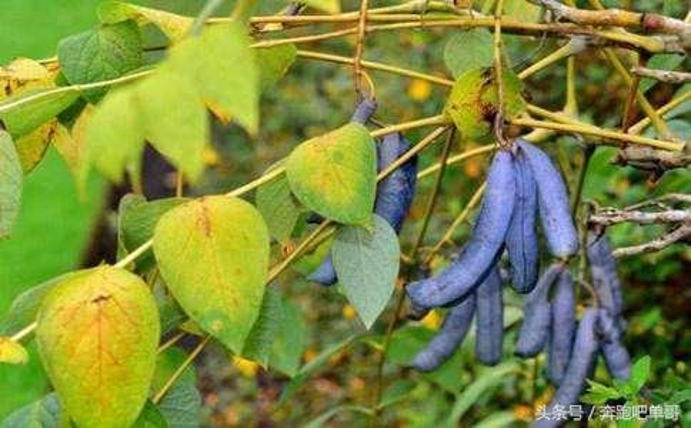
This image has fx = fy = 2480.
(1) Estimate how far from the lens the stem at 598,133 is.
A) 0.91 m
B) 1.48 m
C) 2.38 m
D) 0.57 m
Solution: B
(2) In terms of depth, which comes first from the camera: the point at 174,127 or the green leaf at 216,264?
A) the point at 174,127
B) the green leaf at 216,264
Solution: A
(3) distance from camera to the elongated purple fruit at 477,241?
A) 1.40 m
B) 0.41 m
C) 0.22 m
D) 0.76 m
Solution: A
